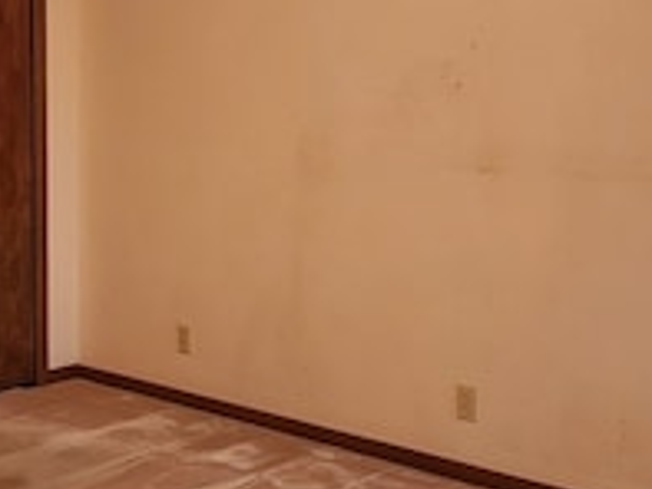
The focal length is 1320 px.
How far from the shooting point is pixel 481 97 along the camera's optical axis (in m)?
3.89

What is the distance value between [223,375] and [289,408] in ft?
1.01

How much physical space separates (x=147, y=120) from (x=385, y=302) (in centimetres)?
118

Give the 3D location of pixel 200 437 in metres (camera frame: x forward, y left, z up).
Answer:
(4.38, 0.42, -0.64)

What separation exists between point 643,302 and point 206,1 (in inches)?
69.8

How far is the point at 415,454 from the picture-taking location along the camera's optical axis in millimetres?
4177

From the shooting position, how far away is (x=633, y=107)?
364cm

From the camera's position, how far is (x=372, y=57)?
162 inches

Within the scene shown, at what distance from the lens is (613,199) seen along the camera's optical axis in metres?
3.70

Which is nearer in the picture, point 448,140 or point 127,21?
point 448,140

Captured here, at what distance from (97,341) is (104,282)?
24cm

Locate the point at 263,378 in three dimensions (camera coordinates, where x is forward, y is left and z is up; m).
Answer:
(4.56, 0.22, -0.46)

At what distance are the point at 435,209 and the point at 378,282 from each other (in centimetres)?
32

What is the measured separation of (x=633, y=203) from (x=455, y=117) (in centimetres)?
58

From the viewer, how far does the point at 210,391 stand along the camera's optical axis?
471 cm

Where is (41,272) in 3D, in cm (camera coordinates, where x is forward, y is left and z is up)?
(490, 107, -11)

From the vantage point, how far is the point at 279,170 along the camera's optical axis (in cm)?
440

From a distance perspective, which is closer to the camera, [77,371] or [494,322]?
[494,322]

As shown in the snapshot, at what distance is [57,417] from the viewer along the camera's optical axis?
453cm

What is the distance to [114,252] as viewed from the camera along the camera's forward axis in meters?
4.94
